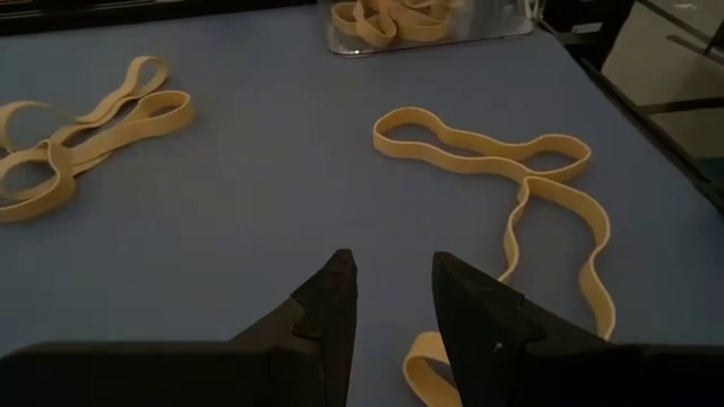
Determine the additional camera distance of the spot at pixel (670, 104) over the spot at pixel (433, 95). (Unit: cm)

Looks like 133.9 cm.

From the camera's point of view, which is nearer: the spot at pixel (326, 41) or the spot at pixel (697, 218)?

I'd say the spot at pixel (697, 218).

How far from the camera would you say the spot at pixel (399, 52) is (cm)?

It's 38.4 cm away.

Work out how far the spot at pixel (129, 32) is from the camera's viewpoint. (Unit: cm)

About 44.9 cm.

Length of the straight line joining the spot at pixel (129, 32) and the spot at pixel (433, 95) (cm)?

I get 39.0 cm.

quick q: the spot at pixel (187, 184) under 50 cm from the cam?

Yes

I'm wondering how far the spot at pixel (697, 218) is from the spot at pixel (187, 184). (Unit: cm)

It's about 34.8 cm.

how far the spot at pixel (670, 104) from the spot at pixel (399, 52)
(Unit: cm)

They're about 190.3 cm apart.

